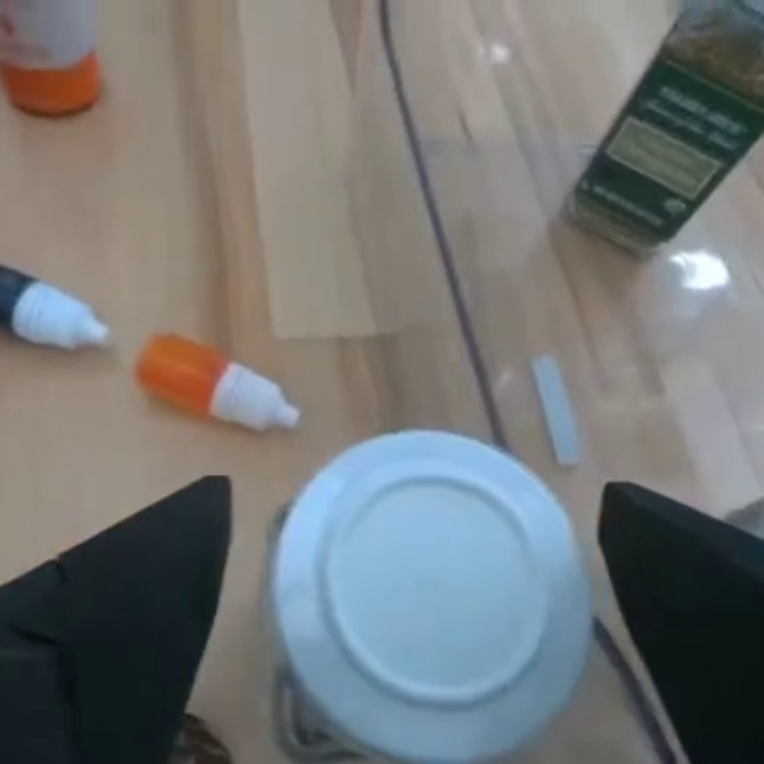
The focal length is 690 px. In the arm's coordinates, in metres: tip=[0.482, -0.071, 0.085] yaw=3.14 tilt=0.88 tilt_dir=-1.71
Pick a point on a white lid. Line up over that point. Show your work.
White lid: pixel (425, 557)
Spot straight below the gripper: (432, 502)
Error right in the picture ≈ -0.004 m
Error up in the picture ≈ -0.011 m
Picture right, in the arm's axes = (cos(yaw), sin(yaw)) = (cos(3.14), sin(3.14)) = (-1.000, 0.002)
Picture up, in the arm's axes = (-sin(yaw), cos(yaw)) = (-0.002, -1.000)
Move = error right × picture right + error up × picture up = -0.004 × (-1.000, 0.002) + (-0.011) × (-0.002, -1.000) = (0.004, 0.011) m
Goal = tip + move = (0.482, -0.071) + (0.004, 0.011) = (0.486, -0.060) m
Distance to move = √(0.004² + 0.011²) = 0.012 m
Lined up before the move (within 0.02 m)? 0.012 < 0.02, so yes
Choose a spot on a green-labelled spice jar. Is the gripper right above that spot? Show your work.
Green-labelled spice jar: pixel (690, 117)
Spot straight below the gripper: (432, 502)
Error right in the picture ≈ 0.098 m
Error up in the picture ≈ 0.143 m
Picture right, in the arm's axes = (cos(yaw), sin(yaw)) = (cos(3.14), sin(3.14)) = (-1.000, 0.002)
Picture up, in the arm's axes = (-sin(yaw), cos(yaw)) = (-0.002, -1.000)
Move = error right × picture right + error up × picture up = 0.098 × (-1.000, 0.002) + 0.143 × (-0.002, -1.000) = (-0.098, -0.143) m
Goal = tip + move = (0.482, -0.071) + (-0.098, -0.143) = (0.384, -0.214) m
Distance to move = √((-0.098)² + (-0.143)²) = 0.173 m
Lined up (within 0.02 m)? 0.173 ≥ 0.02, so no
